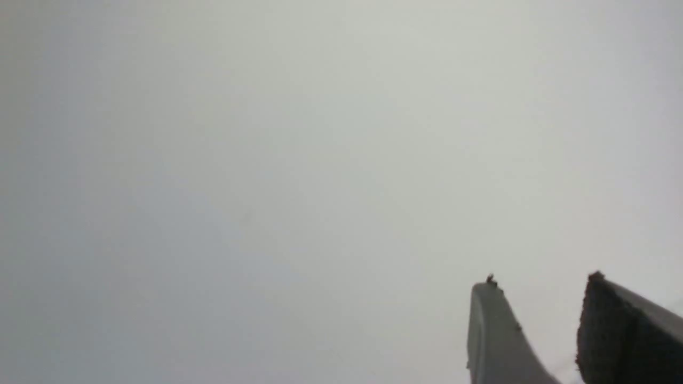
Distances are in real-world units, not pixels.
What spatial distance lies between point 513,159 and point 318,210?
20.1 cm

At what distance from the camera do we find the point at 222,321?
457 mm

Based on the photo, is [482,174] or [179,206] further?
[482,174]

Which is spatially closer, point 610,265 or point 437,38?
point 437,38

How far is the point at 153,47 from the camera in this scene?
0.425m

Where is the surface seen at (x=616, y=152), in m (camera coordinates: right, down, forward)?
(0.272, -0.050, 0.501)

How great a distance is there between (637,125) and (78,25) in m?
0.541

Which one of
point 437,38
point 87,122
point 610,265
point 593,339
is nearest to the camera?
point 593,339

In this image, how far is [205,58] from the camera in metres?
0.432

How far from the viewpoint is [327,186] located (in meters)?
0.459

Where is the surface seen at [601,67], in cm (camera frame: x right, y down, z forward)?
(25.2, -13.5, 49.0)

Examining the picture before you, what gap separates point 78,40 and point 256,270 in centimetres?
25.2

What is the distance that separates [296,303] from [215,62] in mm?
235

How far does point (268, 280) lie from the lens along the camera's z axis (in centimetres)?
46.0

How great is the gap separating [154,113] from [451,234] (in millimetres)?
300

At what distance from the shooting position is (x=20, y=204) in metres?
0.423

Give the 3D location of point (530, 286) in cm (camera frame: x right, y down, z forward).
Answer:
(18.4, 8.8, 50.0)

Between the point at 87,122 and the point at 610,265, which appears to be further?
the point at 610,265

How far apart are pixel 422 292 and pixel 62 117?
36.5 centimetres

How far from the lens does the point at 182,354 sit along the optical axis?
455 millimetres

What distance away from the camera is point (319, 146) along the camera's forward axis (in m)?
0.454

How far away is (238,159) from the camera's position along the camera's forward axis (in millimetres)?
445

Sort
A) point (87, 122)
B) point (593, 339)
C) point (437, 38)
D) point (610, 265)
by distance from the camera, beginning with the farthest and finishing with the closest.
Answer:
point (610, 265)
point (437, 38)
point (87, 122)
point (593, 339)
